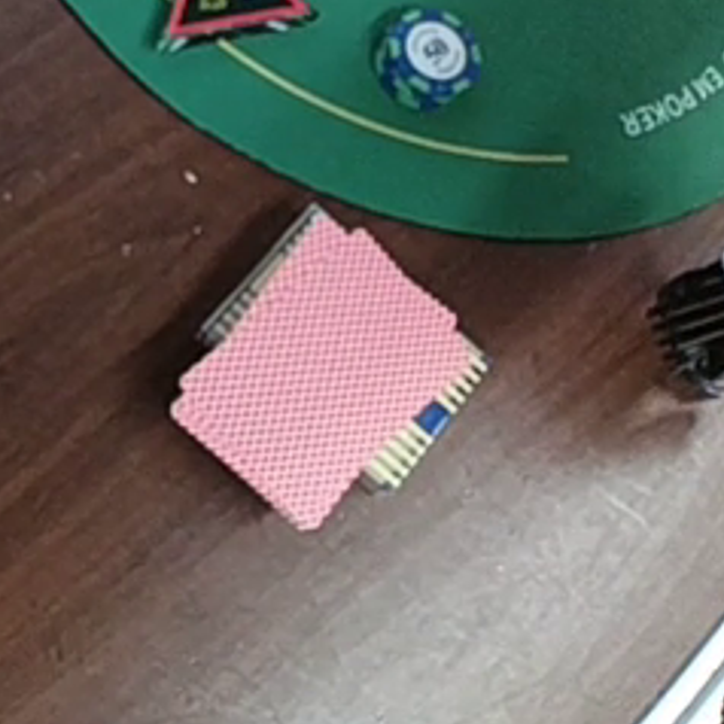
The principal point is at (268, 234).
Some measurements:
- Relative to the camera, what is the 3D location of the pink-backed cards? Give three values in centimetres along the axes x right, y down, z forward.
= (1.8, 4.5, 35.1)
